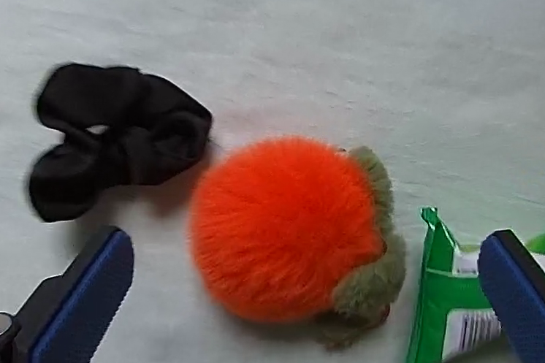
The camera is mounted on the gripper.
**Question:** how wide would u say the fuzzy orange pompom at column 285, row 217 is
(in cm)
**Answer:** roughly 6.2 cm

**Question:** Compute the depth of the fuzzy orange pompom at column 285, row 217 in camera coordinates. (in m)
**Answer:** Roughly 0.137 m.

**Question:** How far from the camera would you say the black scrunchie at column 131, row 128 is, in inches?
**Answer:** 6.2 in, roughly.

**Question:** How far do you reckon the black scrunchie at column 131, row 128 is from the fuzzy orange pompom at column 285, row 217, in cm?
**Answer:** roughly 6.7 cm

